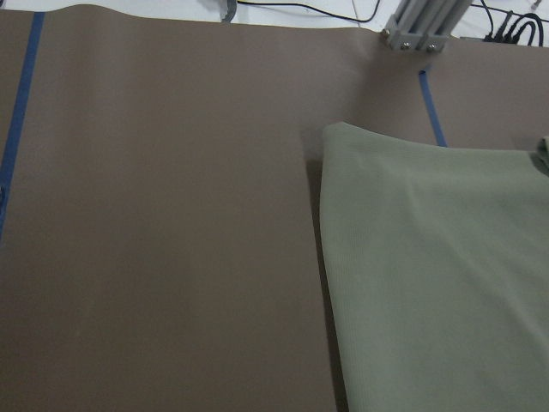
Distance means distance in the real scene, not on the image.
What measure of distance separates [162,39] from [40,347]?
0.30 metres

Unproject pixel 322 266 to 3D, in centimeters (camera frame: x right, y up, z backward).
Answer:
(3.9, -4.8, -32.7)

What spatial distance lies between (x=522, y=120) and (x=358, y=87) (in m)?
0.19

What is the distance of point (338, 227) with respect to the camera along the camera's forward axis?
0.34 m

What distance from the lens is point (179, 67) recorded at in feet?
1.29

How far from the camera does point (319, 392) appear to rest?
28.5 cm

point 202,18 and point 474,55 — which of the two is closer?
point 474,55

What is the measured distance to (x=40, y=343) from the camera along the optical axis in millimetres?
268

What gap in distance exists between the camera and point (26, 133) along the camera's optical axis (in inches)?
13.12

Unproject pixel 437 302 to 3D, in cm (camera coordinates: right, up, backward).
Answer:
(13.3, -7.8, -32.8)

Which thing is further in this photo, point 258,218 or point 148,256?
point 258,218

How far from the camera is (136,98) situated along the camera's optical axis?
1.206 ft

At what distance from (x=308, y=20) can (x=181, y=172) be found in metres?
0.39

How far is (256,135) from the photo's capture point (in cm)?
37.3

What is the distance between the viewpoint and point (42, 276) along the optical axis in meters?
0.29

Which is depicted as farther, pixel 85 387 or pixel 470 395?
pixel 470 395

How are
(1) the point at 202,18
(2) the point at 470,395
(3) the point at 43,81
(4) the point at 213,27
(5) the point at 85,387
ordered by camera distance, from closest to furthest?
(5) the point at 85,387 → (2) the point at 470,395 → (3) the point at 43,81 → (4) the point at 213,27 → (1) the point at 202,18

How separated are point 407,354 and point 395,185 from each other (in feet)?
0.49

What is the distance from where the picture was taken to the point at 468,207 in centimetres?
37.9

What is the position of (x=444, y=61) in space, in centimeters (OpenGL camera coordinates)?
(19.8, 17.1, -46.5)

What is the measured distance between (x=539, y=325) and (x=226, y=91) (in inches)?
13.76

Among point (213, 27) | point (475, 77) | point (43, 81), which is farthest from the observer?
point (475, 77)

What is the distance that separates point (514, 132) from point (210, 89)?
32.9cm
